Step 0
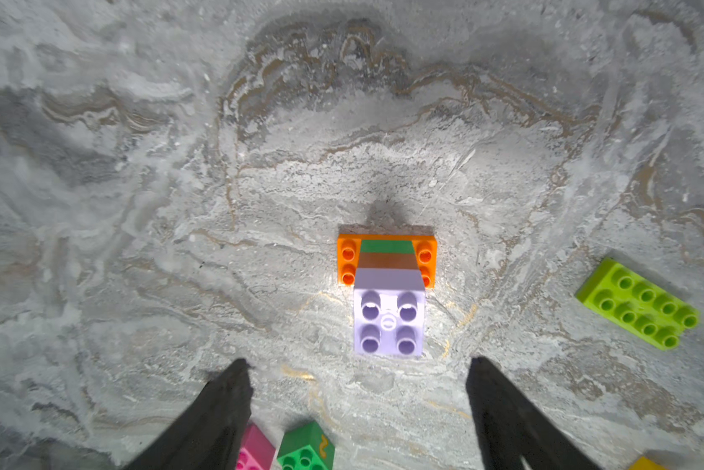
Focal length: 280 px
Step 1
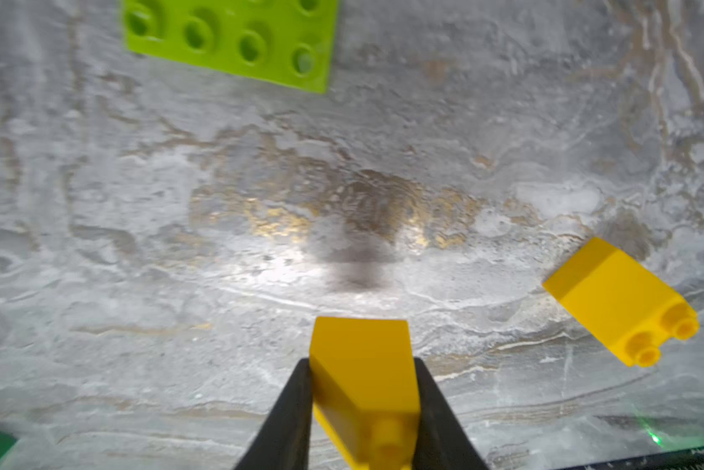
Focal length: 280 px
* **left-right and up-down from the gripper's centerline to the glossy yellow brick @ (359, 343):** 0.2 centimeters to the left; 1.6 centimeters up
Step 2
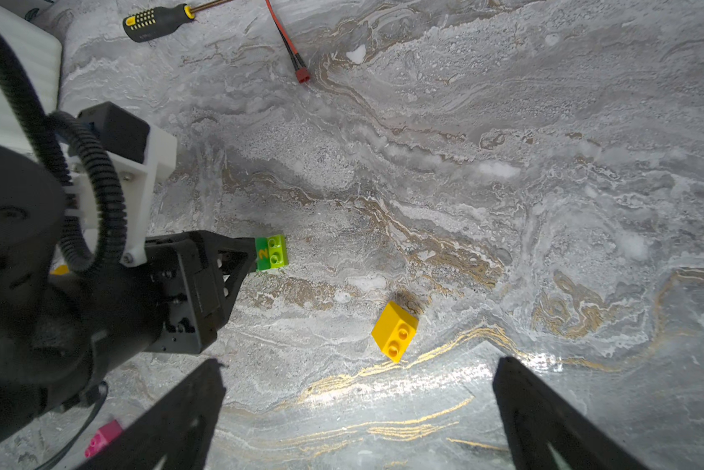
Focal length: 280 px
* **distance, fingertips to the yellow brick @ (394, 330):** 15.2 centimeters
